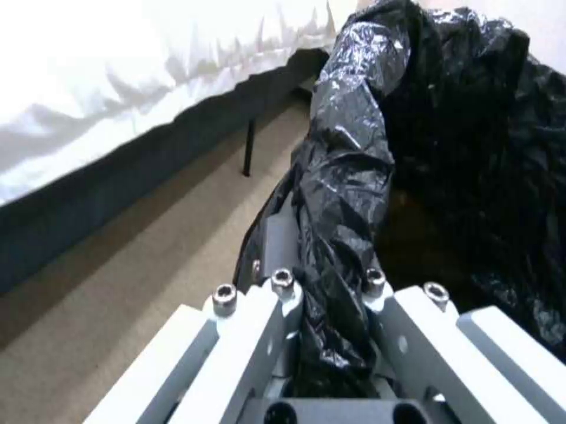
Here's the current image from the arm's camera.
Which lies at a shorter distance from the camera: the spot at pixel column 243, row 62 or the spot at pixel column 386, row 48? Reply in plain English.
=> That would be the spot at pixel column 386, row 48.
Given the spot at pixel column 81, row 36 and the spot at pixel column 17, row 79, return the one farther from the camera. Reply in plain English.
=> The farther one is the spot at pixel column 81, row 36.
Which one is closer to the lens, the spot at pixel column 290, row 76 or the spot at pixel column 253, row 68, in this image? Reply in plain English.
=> The spot at pixel column 253, row 68 is closer.
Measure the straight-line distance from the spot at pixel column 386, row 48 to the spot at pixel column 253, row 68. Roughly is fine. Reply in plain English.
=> Around 611 millimeters, point to point.
